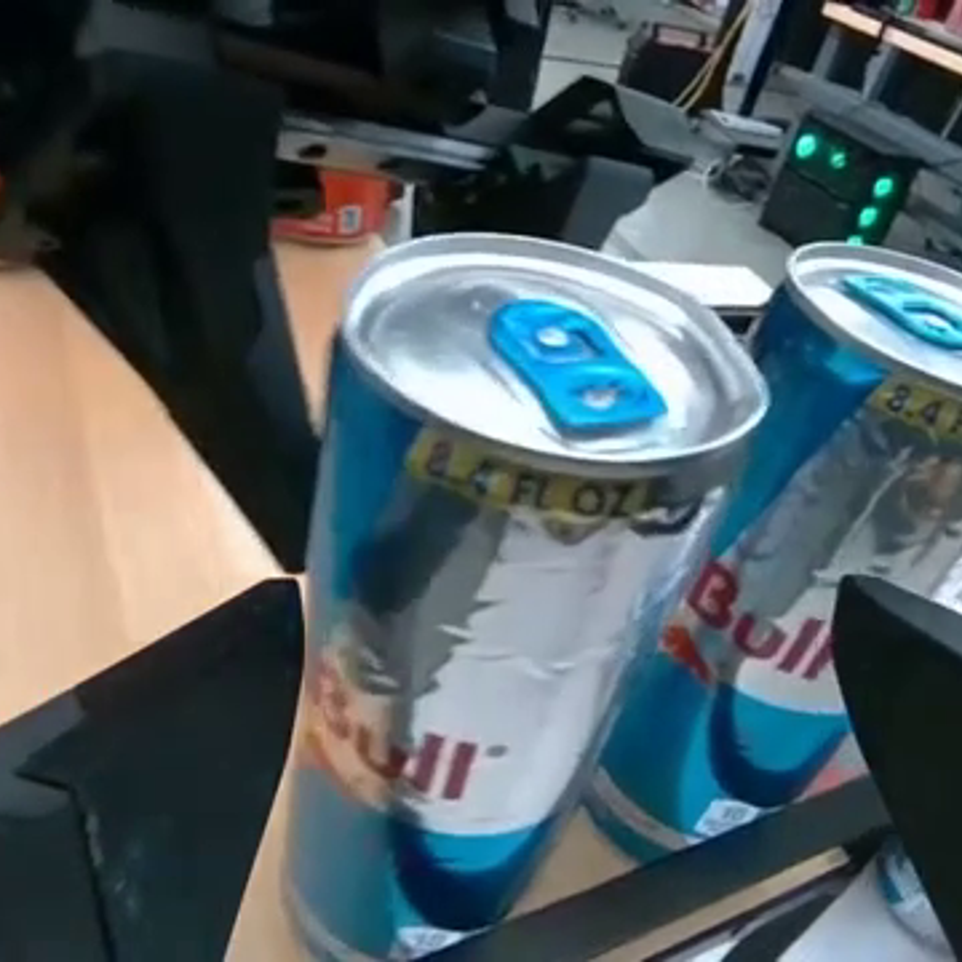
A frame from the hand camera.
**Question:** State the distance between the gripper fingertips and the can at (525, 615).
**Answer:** 8 mm.

